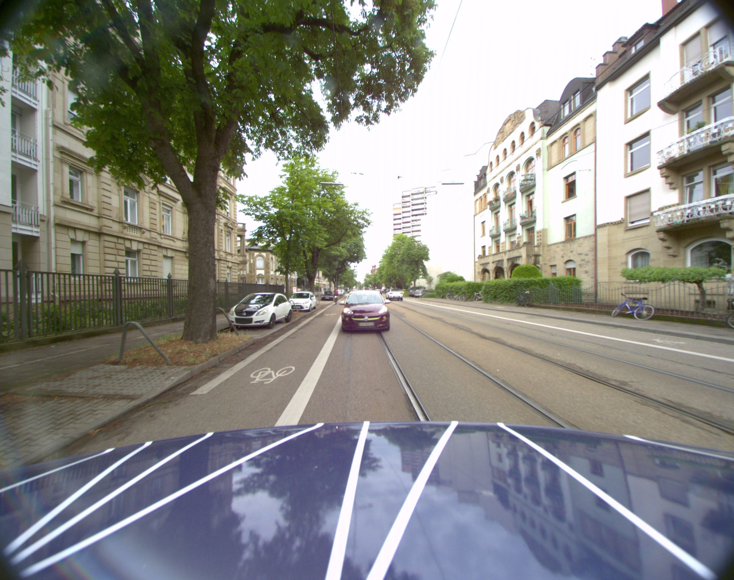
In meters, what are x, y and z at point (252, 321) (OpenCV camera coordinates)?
(-4.30, 1.18, 9.83)

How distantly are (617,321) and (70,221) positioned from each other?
25.9 meters

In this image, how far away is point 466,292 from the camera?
91.0 ft

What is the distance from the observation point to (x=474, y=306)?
2192cm

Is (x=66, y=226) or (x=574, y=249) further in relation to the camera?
(x=574, y=249)

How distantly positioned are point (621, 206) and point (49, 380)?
27286mm

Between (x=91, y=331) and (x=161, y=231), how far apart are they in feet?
43.2

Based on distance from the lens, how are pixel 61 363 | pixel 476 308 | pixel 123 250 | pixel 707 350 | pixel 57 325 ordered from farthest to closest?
1. pixel 476 308
2. pixel 123 250
3. pixel 57 325
4. pixel 707 350
5. pixel 61 363

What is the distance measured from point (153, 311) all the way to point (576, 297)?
23898mm

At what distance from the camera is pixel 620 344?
745 cm

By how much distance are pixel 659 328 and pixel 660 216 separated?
9333 mm

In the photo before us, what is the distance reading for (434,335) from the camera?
29.1ft

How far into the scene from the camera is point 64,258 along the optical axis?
12.7 metres

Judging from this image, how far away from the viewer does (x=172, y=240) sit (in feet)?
66.1

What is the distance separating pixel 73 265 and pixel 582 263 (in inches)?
1305

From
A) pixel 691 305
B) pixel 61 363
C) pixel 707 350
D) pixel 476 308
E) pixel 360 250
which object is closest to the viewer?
pixel 61 363

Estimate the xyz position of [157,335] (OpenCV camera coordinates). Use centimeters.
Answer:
(-739, 160, 922)

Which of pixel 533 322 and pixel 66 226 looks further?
pixel 66 226

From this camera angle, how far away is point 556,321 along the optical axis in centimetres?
1222

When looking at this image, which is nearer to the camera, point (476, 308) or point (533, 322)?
point (533, 322)

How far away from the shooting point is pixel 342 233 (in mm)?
22376

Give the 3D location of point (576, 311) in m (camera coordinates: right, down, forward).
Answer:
(11.24, 1.16, 13.90)

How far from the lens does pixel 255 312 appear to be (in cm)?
1007
